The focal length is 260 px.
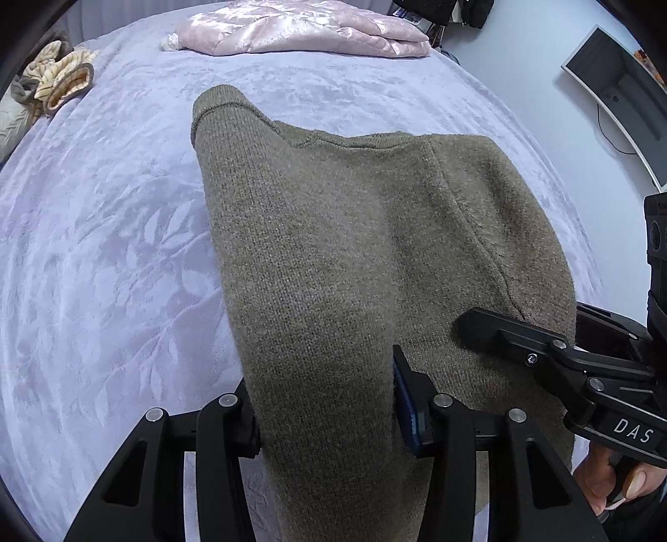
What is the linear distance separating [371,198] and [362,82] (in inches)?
12.26

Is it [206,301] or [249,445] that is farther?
[206,301]

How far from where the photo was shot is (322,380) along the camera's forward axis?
2.90 inches

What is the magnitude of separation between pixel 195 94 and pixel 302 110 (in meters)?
0.155

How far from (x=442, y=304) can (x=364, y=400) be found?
2.77 inches

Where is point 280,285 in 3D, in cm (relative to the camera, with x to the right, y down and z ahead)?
(-1.8, 0.0, 8.2)

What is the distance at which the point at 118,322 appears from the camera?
0.145m

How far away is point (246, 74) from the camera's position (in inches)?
10.50

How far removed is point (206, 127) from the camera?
0.104m

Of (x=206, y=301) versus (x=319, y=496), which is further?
(x=206, y=301)

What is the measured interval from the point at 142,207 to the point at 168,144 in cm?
8.3

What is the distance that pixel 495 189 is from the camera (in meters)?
0.127

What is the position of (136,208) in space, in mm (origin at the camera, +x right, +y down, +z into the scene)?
(-180, -69, 174)

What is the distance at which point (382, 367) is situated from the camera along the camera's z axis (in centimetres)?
8.5

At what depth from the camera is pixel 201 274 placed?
17.3 cm

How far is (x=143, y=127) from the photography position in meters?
0.199

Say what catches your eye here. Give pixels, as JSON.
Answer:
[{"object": "olive knit sweater", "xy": [334, 234]}]
